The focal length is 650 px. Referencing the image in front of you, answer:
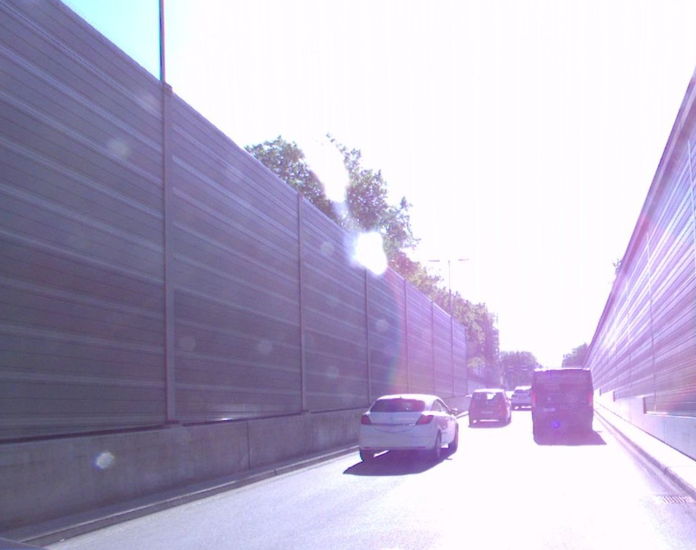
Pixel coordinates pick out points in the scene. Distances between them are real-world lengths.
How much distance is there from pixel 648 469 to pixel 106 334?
8.61m

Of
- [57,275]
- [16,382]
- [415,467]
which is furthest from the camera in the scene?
[415,467]

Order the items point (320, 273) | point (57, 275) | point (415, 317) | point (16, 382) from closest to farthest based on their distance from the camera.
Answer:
point (16, 382), point (57, 275), point (320, 273), point (415, 317)

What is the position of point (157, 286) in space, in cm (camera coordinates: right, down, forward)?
(-260, 27, 1101)

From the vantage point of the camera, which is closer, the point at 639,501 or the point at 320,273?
the point at 639,501

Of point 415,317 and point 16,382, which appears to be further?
point 415,317

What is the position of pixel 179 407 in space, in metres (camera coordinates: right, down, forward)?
(-2.43, 2.08, 11.03)

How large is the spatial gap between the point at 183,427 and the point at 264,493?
164cm

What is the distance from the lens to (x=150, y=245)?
10944 millimetres

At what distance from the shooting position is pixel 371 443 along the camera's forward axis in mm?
13144

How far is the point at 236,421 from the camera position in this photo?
12240mm

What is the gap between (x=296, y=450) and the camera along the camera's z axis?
1433 cm

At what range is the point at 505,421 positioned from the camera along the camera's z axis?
83.0ft

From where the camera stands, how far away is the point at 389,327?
22.8 m

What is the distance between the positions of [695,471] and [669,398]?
4910 mm

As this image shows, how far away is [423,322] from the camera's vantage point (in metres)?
28.0

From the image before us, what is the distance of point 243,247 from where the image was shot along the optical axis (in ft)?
44.8

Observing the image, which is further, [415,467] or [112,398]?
[415,467]

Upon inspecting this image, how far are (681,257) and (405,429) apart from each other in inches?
256

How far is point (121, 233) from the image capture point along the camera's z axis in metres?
10.4

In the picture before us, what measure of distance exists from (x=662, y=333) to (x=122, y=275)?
1109cm

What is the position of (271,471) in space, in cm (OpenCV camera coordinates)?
(-127, 347, 1208)

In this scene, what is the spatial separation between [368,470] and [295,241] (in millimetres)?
5782
